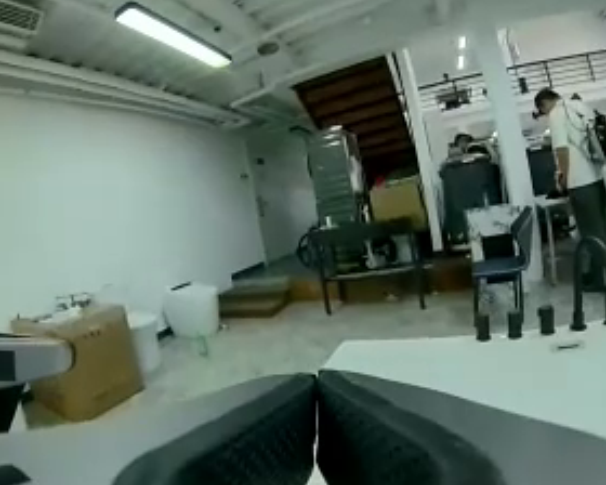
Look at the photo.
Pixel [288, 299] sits 3.8 m from the camera.
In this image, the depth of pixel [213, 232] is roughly 4.2 m.
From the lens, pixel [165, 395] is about 2.1 m away.
